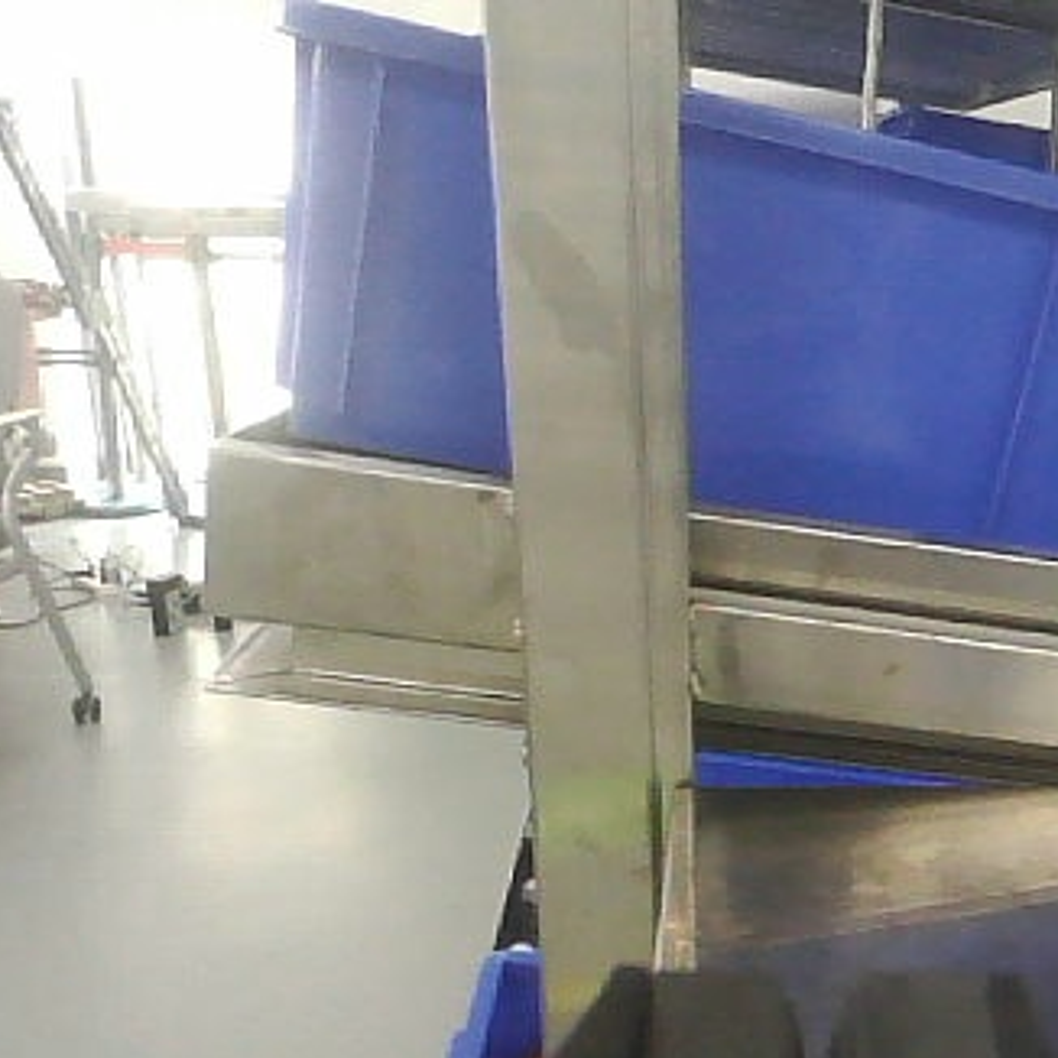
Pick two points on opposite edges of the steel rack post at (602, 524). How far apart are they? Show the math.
Real span ≈ 6.2 cm
Opposite edges: (517, 527), (689, 522)
Span in the image = √((689 - 517)² + (527 - 522)²) = 172 px
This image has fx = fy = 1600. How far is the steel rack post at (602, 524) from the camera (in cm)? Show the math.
Depth = focal length × real span / span in the image = 1600 × 6.2 / 172 = 57.7 cm
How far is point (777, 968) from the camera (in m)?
0.470
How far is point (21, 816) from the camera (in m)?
2.471
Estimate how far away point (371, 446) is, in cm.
66.3
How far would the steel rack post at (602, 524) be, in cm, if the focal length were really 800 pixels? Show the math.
Depth = focal length × real span / span in the image = 800 × 6.2 / 172 = 28.8 cm
